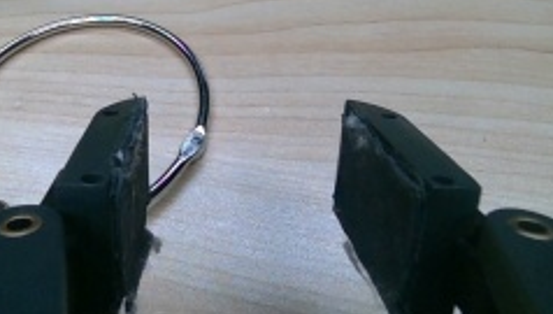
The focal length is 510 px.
farthest of the point at (12, 175) and the point at (207, 31) = the point at (207, 31)
depth of the point at (405, 180) = 3 inches
distance the point at (110, 1) to the point at (405, 180) = 6 inches
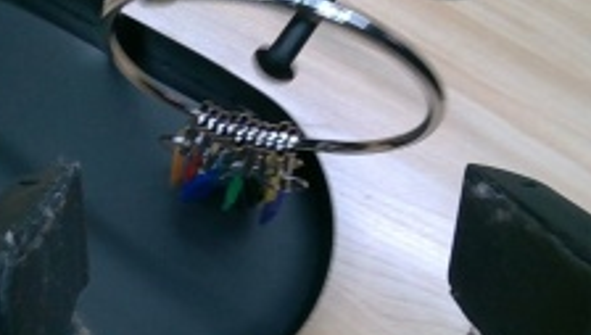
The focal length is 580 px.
depth of the point at (346, 220) = 12 inches
distance the point at (156, 64) to the point at (434, 236) = 7 inches
